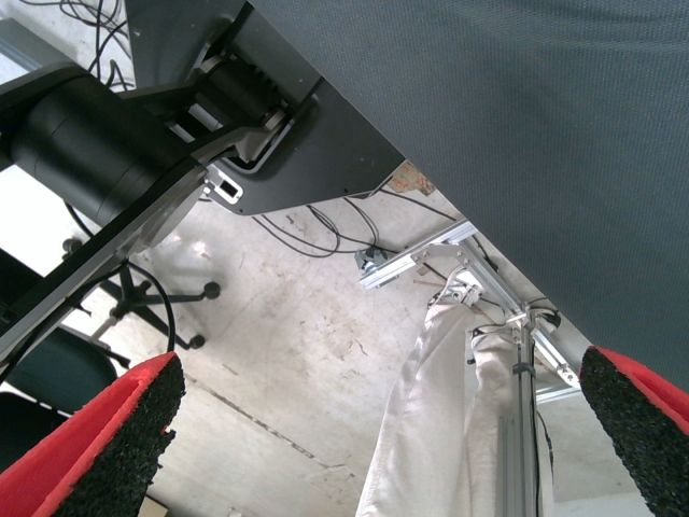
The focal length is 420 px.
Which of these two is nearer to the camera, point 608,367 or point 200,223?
point 608,367

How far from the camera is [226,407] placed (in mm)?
2600

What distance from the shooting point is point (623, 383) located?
0.081 meters

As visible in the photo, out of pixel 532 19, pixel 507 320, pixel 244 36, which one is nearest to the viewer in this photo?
pixel 532 19

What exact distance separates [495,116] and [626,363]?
10.6cm

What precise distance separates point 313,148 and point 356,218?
1.746ft

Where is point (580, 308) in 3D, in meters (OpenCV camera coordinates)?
(0.114, 0.021, 0.200)

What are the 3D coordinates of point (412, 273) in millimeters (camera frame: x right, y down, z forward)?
(234, 25, 1463)

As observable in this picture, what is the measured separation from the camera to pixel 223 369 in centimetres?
231.2

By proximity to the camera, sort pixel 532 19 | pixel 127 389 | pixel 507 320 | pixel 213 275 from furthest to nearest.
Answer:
pixel 213 275 → pixel 507 320 → pixel 532 19 → pixel 127 389

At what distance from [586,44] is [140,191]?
0.404 metres

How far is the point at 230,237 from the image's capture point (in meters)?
1.635

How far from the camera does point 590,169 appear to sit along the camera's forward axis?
159mm

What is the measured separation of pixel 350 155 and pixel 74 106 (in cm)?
55.0

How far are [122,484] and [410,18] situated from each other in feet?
0.520

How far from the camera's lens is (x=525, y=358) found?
3.616ft

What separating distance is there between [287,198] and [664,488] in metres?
0.925

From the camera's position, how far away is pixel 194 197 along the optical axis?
1.637ft

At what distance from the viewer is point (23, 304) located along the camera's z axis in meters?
0.312

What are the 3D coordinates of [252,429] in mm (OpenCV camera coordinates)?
(-609, 1060, 2685)

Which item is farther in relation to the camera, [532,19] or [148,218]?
[148,218]

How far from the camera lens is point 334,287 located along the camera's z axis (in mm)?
1627

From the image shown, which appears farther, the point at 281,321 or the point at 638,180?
the point at 281,321
